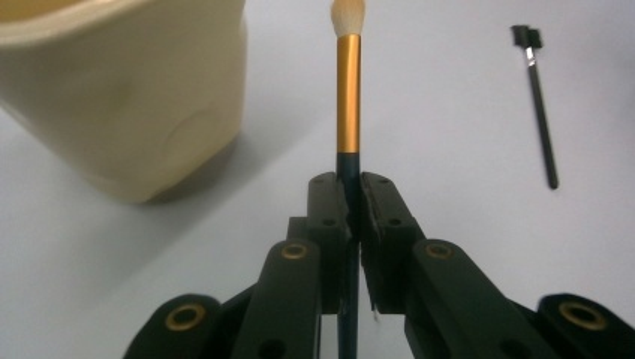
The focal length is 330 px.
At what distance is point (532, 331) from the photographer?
48 millimetres

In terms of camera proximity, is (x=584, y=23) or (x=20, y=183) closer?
(x=20, y=183)

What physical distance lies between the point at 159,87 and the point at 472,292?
0.102 meters

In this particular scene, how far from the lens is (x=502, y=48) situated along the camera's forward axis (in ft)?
0.920

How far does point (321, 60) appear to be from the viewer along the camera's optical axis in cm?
22.8

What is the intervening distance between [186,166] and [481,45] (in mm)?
259

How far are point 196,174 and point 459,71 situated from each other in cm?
21.2

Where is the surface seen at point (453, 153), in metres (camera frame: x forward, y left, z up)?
(0.223, -0.093, 0.018)

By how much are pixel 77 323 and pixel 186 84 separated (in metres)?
0.115

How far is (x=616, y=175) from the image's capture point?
25.1 cm

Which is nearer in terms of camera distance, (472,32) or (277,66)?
(277,66)

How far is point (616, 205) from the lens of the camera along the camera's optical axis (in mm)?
239

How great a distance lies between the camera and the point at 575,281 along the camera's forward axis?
20.5 cm

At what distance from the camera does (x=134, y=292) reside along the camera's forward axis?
0.148m

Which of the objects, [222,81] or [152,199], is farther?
[152,199]

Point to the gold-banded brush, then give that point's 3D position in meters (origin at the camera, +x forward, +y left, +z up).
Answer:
(348, 90), at (0.084, -0.008, 0.023)

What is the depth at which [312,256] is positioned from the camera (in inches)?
2.59

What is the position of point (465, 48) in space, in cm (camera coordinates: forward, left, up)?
(26.9, -12.2, 10.9)
